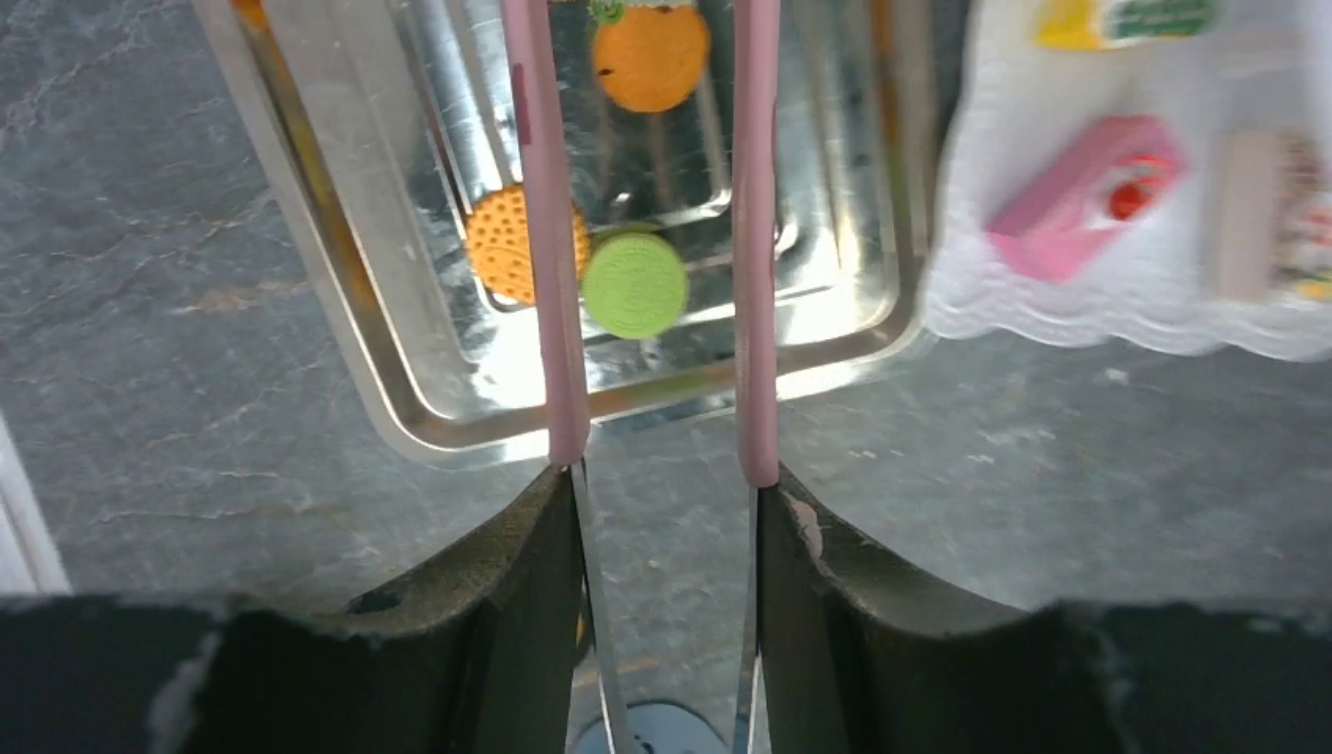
Query: Does the pink cake stretch wider than 2 centimeters?
Result: Yep
Query: Distance from the pink cake at pixel 1117,172 to the round orange biscuit at pixel 649,47? (in centimeters) Roughly is fine. Leave out the unit.
Result: 18
Query: From this vantage point, how far off is the pink cake? (in centimeters) Roughly is fine. Leave out the unit.
Result: 25
